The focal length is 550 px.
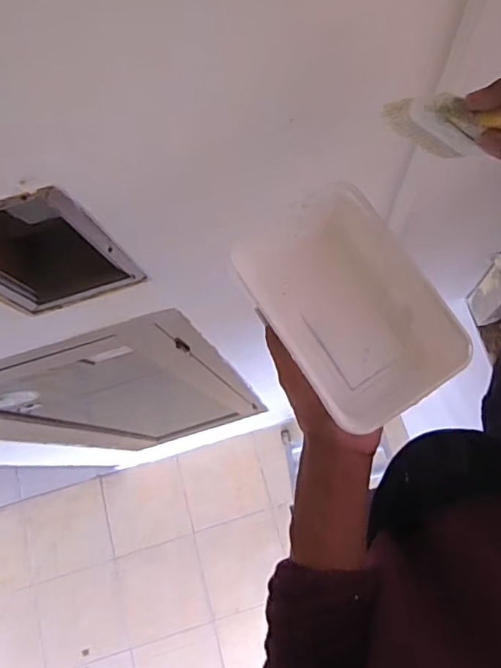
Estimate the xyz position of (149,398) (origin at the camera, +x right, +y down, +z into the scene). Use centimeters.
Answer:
(-36.7, 24.5, 217.1)

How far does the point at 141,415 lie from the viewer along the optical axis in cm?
215.4

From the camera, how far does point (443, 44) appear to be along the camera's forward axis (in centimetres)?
43.9

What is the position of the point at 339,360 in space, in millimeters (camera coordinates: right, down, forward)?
(72, 20, 419)

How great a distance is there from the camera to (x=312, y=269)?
1.425ft

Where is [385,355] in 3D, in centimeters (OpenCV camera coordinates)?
(10.7, 1.7, 41.4)

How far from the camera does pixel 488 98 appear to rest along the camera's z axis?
0.999ft

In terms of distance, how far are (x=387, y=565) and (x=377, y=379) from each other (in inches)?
6.83

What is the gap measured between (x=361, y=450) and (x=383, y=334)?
0.294ft

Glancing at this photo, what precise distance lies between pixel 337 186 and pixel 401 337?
0.420 ft

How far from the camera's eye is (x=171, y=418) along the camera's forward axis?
2.228 meters

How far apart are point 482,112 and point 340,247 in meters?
0.151

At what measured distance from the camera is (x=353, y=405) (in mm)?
405

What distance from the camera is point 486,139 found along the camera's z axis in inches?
12.50

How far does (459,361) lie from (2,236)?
0.577m

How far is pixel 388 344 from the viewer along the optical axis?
0.417 metres

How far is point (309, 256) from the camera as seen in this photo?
43.4cm

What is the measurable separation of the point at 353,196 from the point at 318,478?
21.5cm
